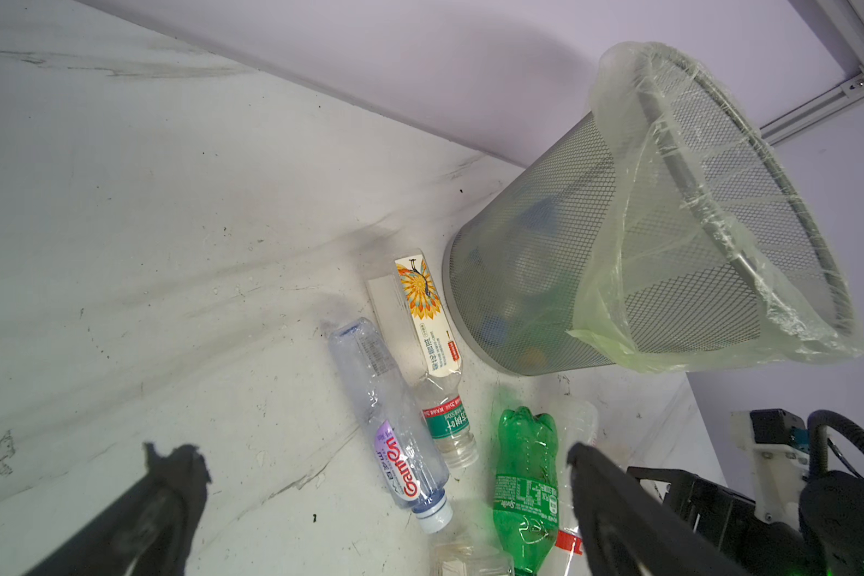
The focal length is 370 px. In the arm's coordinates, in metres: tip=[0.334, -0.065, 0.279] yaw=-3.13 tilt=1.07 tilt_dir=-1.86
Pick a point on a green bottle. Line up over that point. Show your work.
Green bottle: at (525, 475)
Where the gripper would land: (239, 479)
Gap right in the image: about 0.266 m
Gap up in the image: about 0.002 m
Image right, in the arm's axes = (cos(yaw), sin(yaw)) = (cos(-3.13), sin(-3.13)) = (-1.000, -0.012)
Image up, in the arm's axes = (-sin(yaw), cos(yaw)) = (0.012, -1.000)
Move = gap right * image right + gap up * image up = 0.266 * (-1.000, -0.012) + 0.002 * (0.012, -1.000) = (-0.266, -0.005) m
Target = tip + move = (0.334, -0.065) + (-0.266, -0.005) = (0.068, -0.070) m
Length of the move = sqrt((-0.266)^2 + (-0.005)^2) = 0.266 m
Lined up to begin with (within 0.02 m)? 0.266 >= 0.02, so no
